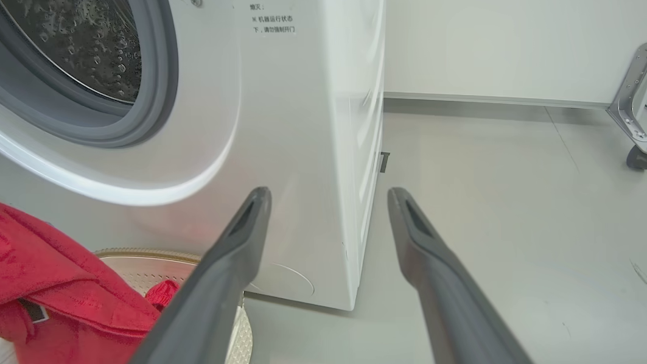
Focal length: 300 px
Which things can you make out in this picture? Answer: A front-loading washing machine, a piece of clothing, a woven-looking basket, two gripper fingers, and a wheeled leg on the floor.
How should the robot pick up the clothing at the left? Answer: Pinch a fold of the fabric gently and lift it slowly so it doesn't snag on the basket.
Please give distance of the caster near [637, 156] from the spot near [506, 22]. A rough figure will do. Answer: 40 centimeters
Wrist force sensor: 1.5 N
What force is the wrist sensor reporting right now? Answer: 1.5 N
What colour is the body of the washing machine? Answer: White
